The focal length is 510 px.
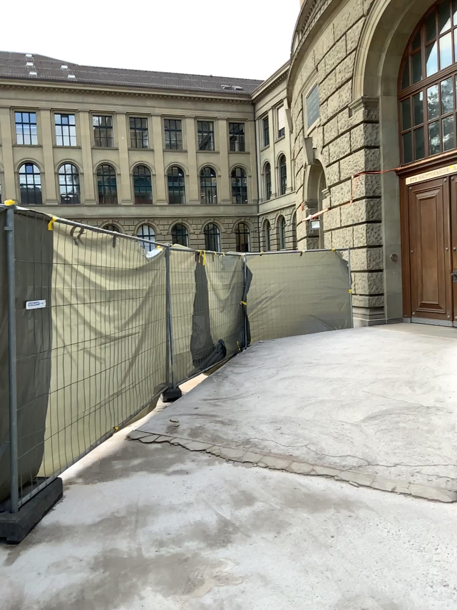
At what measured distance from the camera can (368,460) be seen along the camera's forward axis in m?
4.02

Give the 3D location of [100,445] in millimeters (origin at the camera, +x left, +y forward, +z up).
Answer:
(1187, 4648, -1304)

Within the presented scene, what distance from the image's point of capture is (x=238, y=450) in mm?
4352

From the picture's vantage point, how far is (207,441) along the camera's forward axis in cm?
461

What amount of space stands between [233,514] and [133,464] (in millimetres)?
1215

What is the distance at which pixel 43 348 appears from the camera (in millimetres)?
3326

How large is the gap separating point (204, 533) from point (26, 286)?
186 centimetres

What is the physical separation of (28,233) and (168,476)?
6.75 feet

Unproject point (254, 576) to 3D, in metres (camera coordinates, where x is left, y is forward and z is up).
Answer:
(-0.13, 2.56, -1.38)

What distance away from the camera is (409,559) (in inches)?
105

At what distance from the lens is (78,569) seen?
266 cm

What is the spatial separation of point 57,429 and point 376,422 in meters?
2.89

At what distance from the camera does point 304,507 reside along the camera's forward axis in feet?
10.9

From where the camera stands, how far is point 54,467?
3623mm

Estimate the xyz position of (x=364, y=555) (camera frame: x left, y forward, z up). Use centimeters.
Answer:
(-73, 273, -136)

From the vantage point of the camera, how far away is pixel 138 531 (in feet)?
10.0
